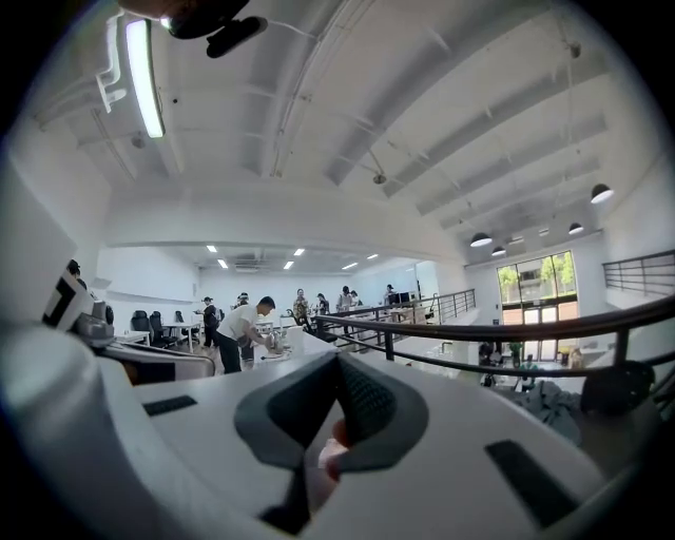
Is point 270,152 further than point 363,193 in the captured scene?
No

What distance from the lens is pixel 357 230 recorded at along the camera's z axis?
310.7cm

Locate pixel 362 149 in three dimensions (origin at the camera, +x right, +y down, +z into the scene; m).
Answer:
(0.355, -1.991, 2.170)

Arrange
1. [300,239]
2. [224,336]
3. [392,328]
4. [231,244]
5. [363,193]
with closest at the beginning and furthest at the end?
[392,328], [224,336], [231,244], [300,239], [363,193]

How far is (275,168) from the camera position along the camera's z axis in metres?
2.158

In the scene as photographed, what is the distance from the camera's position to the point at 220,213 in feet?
6.297

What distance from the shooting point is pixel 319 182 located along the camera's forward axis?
2770 millimetres

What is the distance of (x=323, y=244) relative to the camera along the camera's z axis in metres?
2.652

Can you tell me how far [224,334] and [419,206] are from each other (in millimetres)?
5395

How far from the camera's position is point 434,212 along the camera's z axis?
424.4 cm

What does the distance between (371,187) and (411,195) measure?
124.1cm

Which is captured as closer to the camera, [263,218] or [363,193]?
[263,218]

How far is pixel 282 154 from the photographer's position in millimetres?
1928

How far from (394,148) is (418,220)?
116.12 inches

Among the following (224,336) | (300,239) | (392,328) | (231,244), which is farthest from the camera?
(300,239)

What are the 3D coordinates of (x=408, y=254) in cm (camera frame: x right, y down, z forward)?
(175.0, -46.5, 386.3)

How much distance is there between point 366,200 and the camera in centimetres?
340.4

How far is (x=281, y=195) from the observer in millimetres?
2440

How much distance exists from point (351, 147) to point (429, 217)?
3.554m

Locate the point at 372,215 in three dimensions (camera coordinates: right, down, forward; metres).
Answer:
(0.737, -1.292, 3.434)

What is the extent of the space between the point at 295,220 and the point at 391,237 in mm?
2227

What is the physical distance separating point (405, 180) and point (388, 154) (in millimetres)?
847

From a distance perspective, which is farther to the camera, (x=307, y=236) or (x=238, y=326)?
(x=307, y=236)
